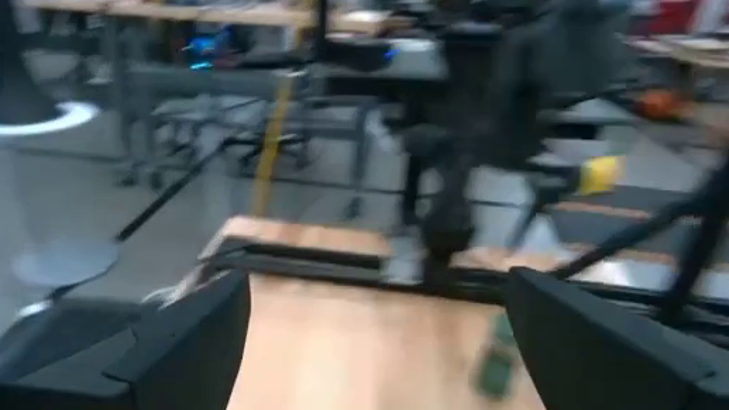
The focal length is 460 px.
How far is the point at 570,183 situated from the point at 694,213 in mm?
374

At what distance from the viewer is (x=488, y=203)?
9.171 feet

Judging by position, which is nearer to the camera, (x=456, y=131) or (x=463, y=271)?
(x=456, y=131)

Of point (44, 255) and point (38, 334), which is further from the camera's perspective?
point (44, 255)

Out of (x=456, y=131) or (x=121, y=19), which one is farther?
(x=121, y=19)

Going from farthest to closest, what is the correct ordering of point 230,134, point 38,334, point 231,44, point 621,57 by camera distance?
point 230,134, point 231,44, point 38,334, point 621,57

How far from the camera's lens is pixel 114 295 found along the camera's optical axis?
175.4cm

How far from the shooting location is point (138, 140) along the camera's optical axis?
101.88 inches

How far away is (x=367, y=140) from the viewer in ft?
8.066

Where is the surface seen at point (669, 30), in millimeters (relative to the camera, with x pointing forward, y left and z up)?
(4935, -3152, 1815)

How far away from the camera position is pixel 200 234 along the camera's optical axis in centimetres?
222.7

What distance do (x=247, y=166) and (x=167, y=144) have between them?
593 millimetres

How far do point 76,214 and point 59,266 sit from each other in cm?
50.5

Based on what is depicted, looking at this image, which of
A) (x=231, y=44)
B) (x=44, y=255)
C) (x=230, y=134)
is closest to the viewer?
(x=44, y=255)

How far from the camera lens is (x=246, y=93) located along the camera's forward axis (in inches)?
92.88

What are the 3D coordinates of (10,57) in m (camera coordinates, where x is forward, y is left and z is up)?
(1.466, 1.196, 0.501)

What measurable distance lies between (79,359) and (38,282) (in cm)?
212.0

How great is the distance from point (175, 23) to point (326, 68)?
1.700m

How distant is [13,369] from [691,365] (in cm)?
92.1

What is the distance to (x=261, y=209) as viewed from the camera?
98.66 inches

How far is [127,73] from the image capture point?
2.348 m

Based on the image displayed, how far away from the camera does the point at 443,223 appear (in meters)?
0.687

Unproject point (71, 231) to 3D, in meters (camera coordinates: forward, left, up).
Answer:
(2.098, 1.410, -0.128)
